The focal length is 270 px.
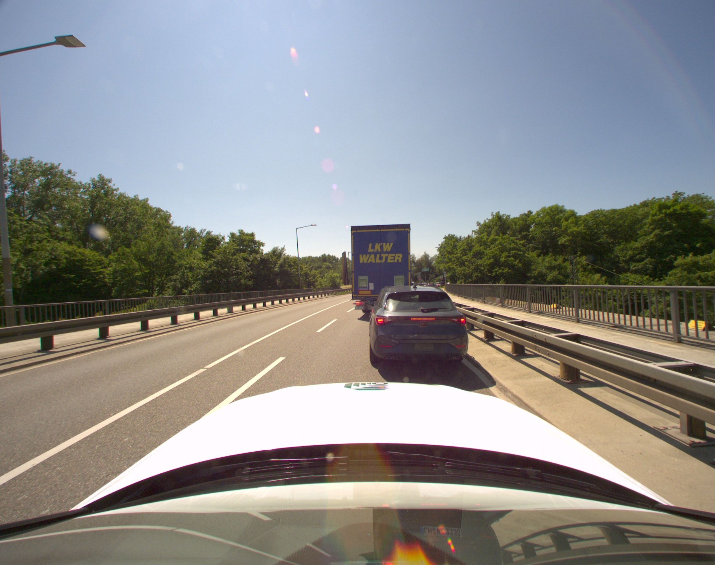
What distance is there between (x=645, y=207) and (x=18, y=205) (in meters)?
109

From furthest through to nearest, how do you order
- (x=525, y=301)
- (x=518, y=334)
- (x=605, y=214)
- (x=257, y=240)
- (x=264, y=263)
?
1. (x=605, y=214)
2. (x=257, y=240)
3. (x=264, y=263)
4. (x=525, y=301)
5. (x=518, y=334)

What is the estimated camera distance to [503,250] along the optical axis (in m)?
50.1

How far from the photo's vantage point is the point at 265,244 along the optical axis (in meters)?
36.7

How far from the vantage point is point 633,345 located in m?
4.75

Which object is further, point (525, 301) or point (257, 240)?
point (257, 240)

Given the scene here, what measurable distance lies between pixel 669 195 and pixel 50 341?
3566 inches

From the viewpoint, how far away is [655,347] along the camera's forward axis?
458 cm

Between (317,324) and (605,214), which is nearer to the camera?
(317,324)

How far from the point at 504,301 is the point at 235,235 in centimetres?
3213

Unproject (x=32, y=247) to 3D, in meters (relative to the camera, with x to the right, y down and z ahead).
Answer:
(-36.83, -3.69, 29.82)

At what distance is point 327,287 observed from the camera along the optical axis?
44.2 metres

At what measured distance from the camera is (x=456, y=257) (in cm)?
4756

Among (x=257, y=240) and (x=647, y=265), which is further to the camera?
(x=647, y=265)

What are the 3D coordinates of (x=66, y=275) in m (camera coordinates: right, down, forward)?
(-35.55, -0.61, 32.10)

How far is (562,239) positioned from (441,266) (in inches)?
1016

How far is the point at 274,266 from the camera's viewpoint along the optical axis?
35595 mm

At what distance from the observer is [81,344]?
691 cm

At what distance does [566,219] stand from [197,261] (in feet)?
222

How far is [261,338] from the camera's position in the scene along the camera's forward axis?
750 centimetres

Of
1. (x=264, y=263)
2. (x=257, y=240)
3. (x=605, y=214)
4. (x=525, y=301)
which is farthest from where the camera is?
(x=605, y=214)

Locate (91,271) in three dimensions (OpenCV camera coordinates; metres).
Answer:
(-34.65, -1.21, 34.16)

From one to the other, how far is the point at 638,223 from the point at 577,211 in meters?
10.7
